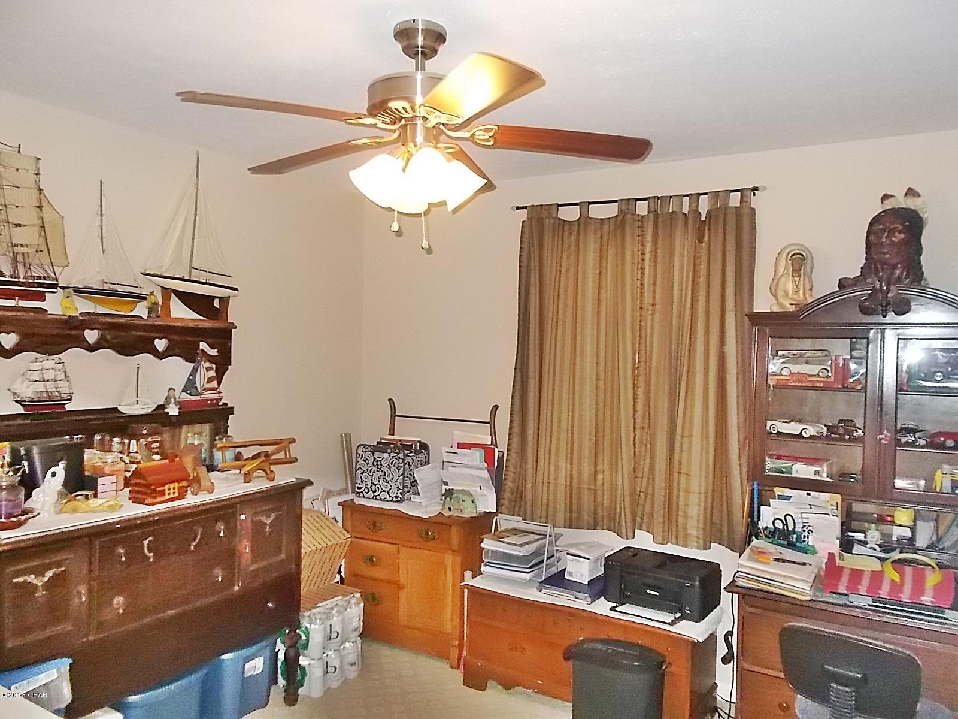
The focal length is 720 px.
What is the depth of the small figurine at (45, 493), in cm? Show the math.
Edge pixels: (65, 461), (31, 508)
Physical size ≈ 20.6 cm
Size in the image = √((65 - 31)² + (508 - 461)²) = 58 px
Depth = focal length · physical size / size in the image = 720 · 20.6 / 58 = 255.7 cm
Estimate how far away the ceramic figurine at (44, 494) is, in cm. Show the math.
Edge pixels: (65, 461), (34, 510)
Physical size ≈ 20.6 cm
Size in the image = √((65 - 34)² + (510 - 461)²) = 58 px
Depth = focal length · physical size / size in the image = 720 · 20.6 / 58 = 255.7 cm
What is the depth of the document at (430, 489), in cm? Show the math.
Edge pixels: (426, 465), (435, 514)
Physical size ≈ 25.4 cm
Size in the image = √((435 - 426)² + (514 - 465)²) = 50 px
Depth = focal length · physical size / size in the image = 720 · 25.4 / 50 = 365.8 cm
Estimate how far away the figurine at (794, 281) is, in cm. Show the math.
Edge pixels: (791, 243), (792, 311)
Physical size ≈ 25.6 cm
Size in the image = √((792 - 791)² + (311 - 243)²) = 68 px
Depth = focal length · physical size / size in the image = 720 · 25.6 / 68 = 271.1 cm
